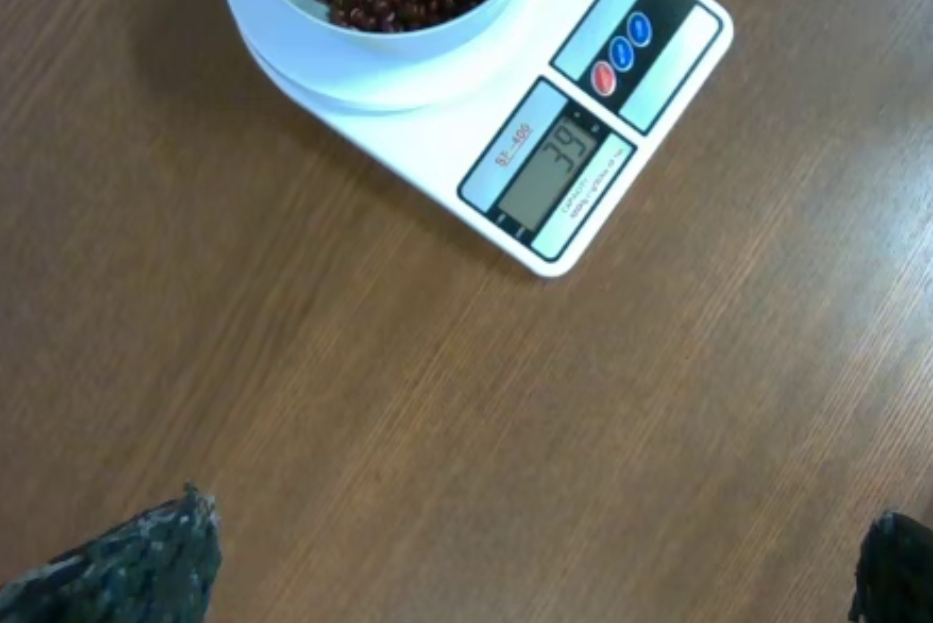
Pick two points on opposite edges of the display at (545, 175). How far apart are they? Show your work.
Real size ~ 5.1 cm
Opposite edges: (515, 218), (580, 128)
Size in the image = sqrt((580 - 515)**2 + (218 - 128)**2) = 111 px
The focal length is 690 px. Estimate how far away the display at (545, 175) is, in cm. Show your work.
Distance = focal length * real size / size in the image = 690 * 5.1 / 111 = 31.7 cm
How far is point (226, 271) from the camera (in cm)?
32.9
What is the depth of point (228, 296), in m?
0.328
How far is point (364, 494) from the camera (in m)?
0.320
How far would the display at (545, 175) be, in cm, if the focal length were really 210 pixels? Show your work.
Distance = focal length * real size / size in the image = 210 * 5.1 / 111 = 9.6 cm
